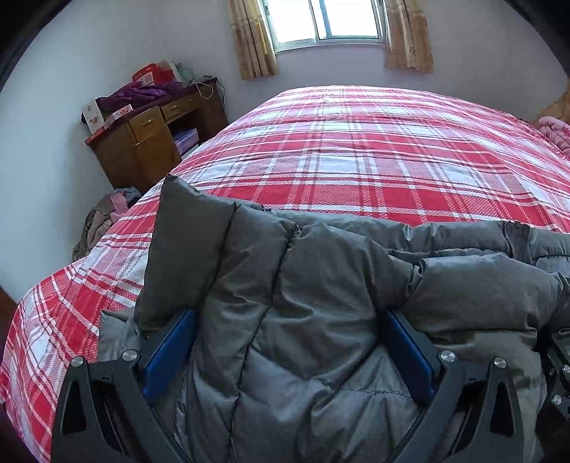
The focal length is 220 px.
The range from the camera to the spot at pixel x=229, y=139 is 39.9 cm.
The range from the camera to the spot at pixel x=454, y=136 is 27.9 cm.
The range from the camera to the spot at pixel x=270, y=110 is 54.7 cm.
